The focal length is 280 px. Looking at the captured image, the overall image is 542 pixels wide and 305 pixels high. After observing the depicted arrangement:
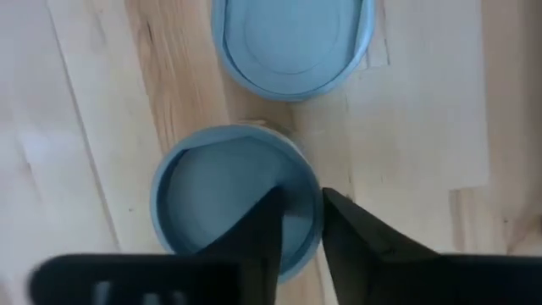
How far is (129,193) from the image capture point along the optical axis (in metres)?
0.16

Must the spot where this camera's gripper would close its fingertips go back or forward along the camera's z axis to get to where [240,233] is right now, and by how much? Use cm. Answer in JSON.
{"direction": "back", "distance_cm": 4.2}

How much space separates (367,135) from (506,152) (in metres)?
0.07

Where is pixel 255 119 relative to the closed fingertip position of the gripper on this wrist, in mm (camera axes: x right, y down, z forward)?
(-21, -38, 36)

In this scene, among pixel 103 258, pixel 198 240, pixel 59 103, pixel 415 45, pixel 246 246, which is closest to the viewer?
pixel 103 258

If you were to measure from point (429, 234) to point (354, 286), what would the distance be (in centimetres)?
9.9

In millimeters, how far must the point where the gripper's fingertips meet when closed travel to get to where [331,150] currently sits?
46

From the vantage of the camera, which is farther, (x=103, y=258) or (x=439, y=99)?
(x=439, y=99)

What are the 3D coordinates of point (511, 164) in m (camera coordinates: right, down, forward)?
(0.121, 0.005, 0.138)

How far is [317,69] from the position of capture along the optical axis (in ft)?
0.36

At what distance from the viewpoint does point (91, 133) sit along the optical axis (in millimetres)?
154

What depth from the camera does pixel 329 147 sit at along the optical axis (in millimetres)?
144

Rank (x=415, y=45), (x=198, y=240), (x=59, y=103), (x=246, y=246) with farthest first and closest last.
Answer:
1. (x=59, y=103)
2. (x=415, y=45)
3. (x=198, y=240)
4. (x=246, y=246)

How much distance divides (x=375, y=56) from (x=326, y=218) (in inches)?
3.44

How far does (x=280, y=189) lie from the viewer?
0.10 m

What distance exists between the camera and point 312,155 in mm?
146

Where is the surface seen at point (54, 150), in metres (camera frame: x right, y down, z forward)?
(-0.129, -0.003, 0.158)

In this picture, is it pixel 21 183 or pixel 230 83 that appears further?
pixel 21 183

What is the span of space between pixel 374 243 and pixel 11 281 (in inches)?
9.22

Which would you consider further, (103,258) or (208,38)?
(208,38)

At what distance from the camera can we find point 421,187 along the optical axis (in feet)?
0.47

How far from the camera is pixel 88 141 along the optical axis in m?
0.15

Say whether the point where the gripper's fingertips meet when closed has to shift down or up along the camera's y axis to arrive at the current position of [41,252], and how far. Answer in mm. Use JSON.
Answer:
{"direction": "down", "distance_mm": 43}

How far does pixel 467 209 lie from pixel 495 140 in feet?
0.13

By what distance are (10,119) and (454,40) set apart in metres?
0.24

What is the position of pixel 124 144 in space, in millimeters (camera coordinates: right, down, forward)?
(-85, -6, 154)

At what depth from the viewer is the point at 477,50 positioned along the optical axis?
0.13 m
